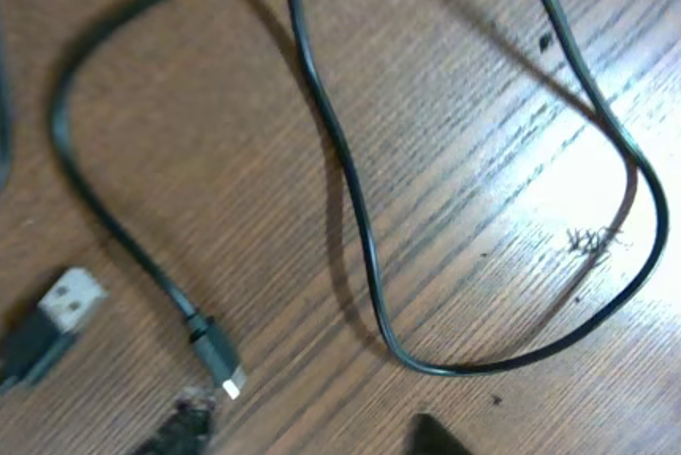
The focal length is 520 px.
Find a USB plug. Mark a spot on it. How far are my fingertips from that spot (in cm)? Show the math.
Where the fingertips would meet: pixel (311, 438), depth ≈ 9.5 cm
USB plug: pixel (38, 343), depth ≈ 13.4 cm
Forward = object depth - fingertip depth = 13.4 - 9.5 = 3.9 cm
Right of the fingertips ≈ -7.2 cm
Down from the fingertips ≈ -1.1 cm
Total distance = √(forward² + right² + down²) = √(3.9² + (-7.2)² + (-1.1)²) = 8.3 cm
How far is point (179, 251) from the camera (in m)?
0.14
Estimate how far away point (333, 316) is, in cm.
15.5
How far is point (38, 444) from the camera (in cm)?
14.3
